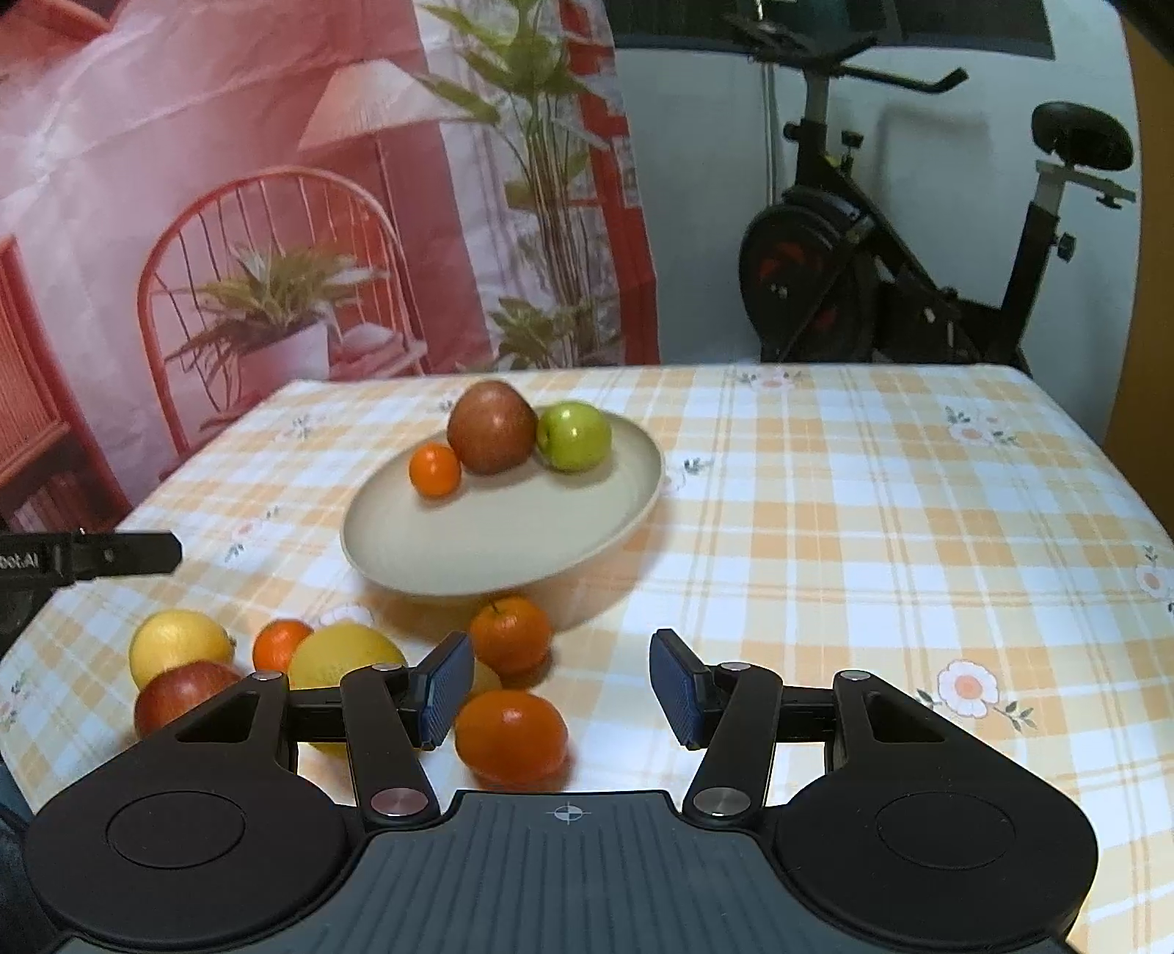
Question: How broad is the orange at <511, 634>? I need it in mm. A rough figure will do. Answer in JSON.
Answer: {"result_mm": 35}

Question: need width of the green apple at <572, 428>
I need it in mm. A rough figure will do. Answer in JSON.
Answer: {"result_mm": 47}

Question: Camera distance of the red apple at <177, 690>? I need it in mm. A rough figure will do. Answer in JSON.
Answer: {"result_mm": 183}

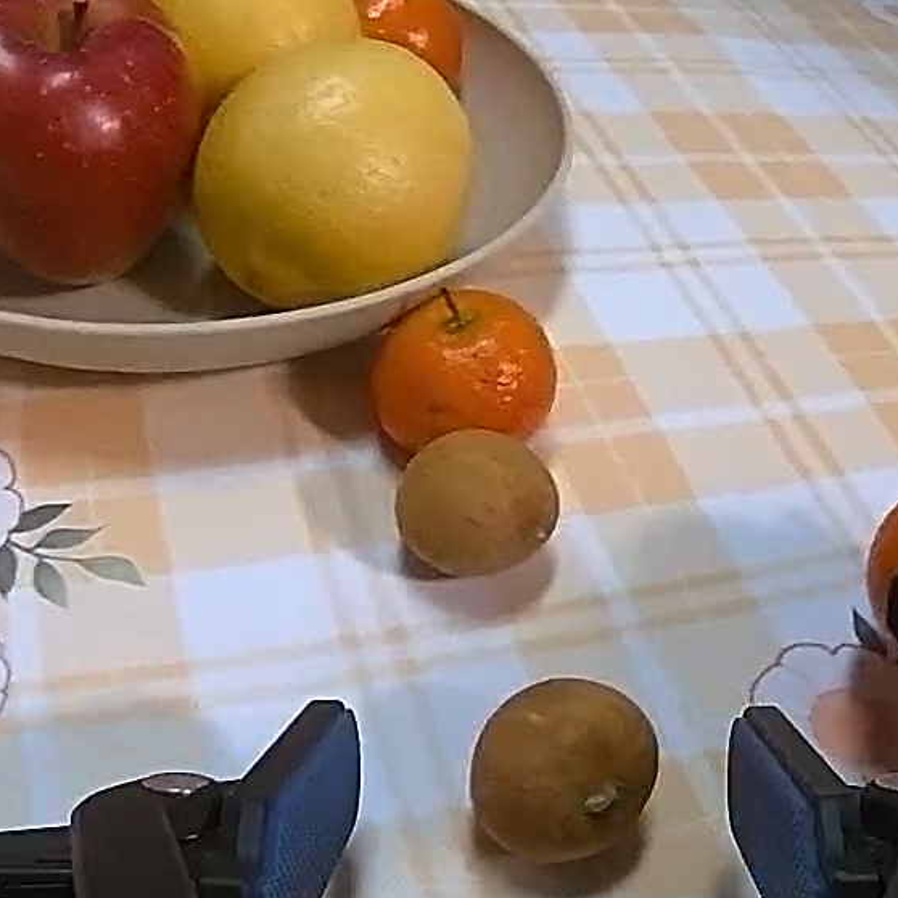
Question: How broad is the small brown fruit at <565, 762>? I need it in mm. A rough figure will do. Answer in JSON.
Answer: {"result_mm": 27}

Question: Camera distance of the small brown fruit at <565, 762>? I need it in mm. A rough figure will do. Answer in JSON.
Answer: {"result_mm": 165}

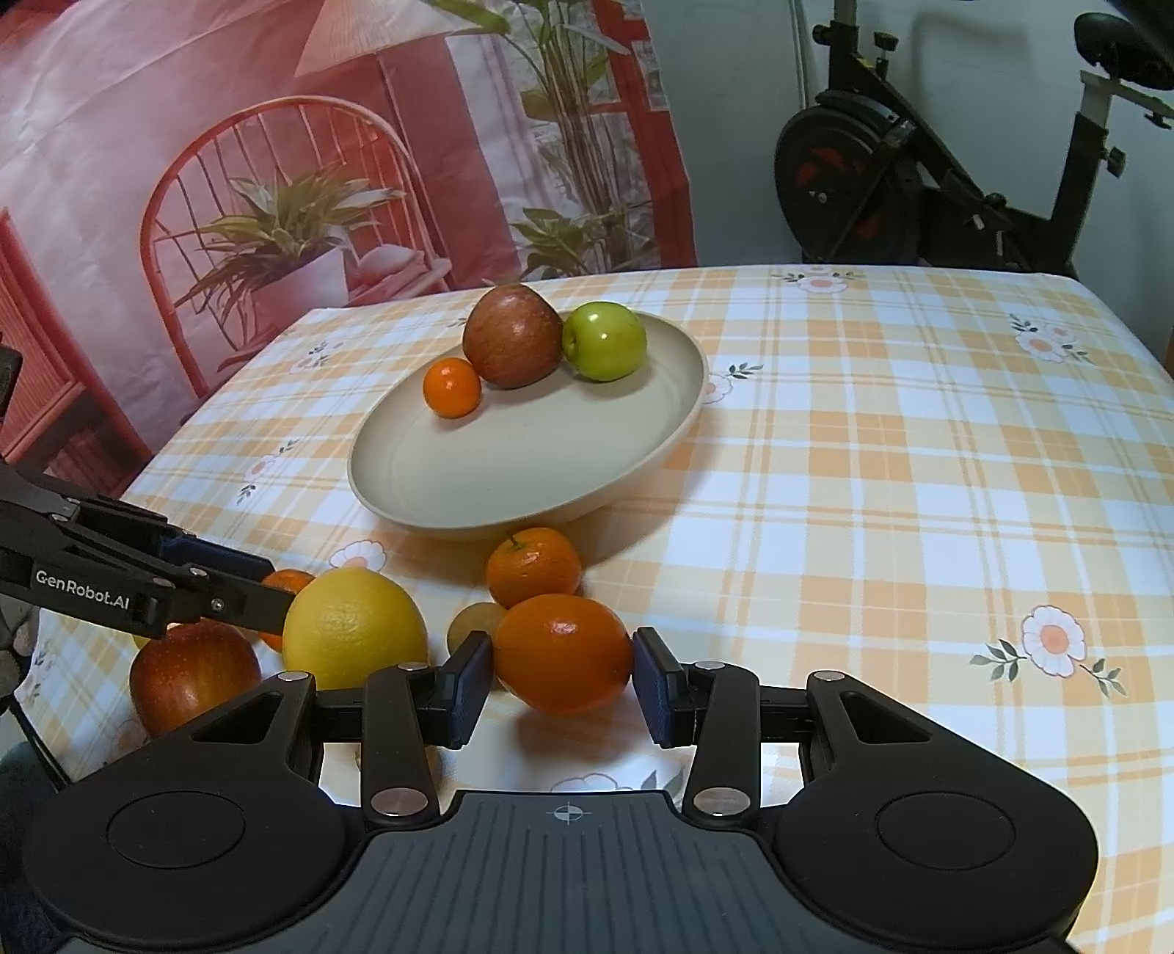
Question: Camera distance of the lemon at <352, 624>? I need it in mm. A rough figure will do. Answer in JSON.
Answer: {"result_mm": 171}

